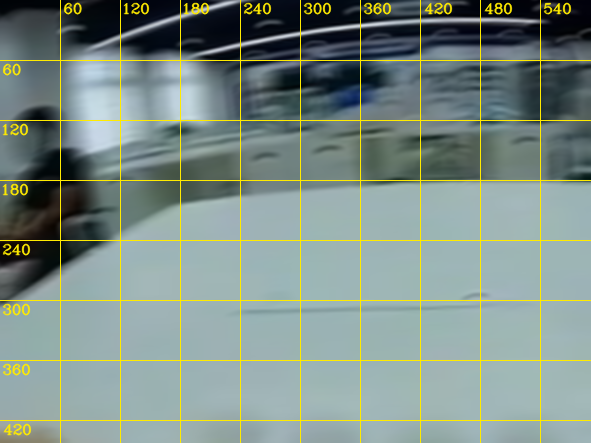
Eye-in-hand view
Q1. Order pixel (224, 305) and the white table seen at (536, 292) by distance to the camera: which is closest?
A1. white table seen at (536, 292)

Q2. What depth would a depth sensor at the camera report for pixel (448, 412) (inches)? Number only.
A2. 9.6

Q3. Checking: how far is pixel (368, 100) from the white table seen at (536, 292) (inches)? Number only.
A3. 129.6

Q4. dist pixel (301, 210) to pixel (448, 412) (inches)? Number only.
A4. 24.7

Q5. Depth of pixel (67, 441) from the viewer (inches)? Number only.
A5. 10.6

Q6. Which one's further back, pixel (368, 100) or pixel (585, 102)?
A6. pixel (368, 100)

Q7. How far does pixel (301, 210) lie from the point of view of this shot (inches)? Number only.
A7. 33.5

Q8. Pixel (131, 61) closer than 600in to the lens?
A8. Yes

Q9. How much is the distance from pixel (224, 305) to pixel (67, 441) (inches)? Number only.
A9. 9.2

